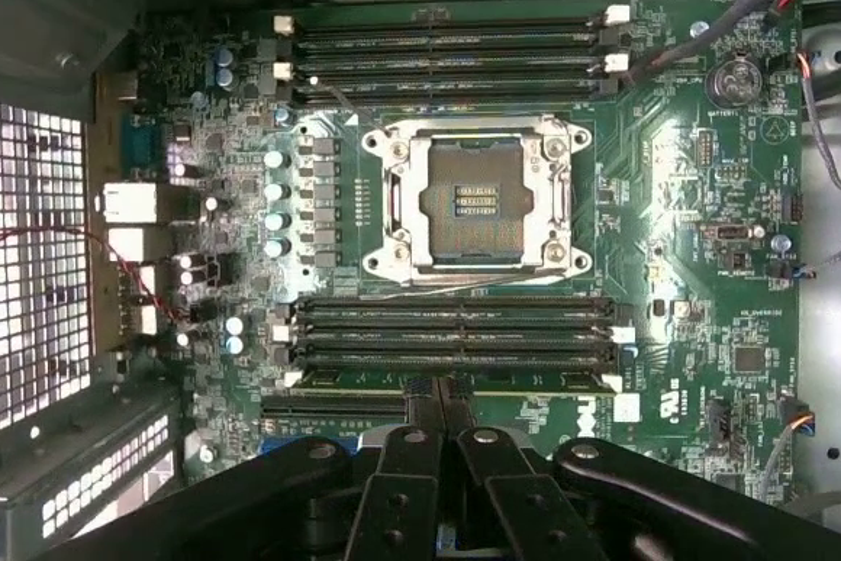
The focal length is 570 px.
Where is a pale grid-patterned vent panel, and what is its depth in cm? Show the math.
Position in the image: (10, 258)
Opposite edges: (18, 109), (18, 421)
Size in the image = 421 - 109 = 312 px
True size ~ 11.1 cm
Distance from the camera = focal length * true size / size in the image = 570 * 11.1 / 312 = 20.3 cm
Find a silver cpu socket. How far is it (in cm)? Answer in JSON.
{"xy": [474, 197], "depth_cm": 26.0}
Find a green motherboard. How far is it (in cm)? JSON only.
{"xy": [670, 229], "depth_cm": 25.6}
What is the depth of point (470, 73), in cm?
25.8
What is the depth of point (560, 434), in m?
0.263
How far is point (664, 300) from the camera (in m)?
0.257
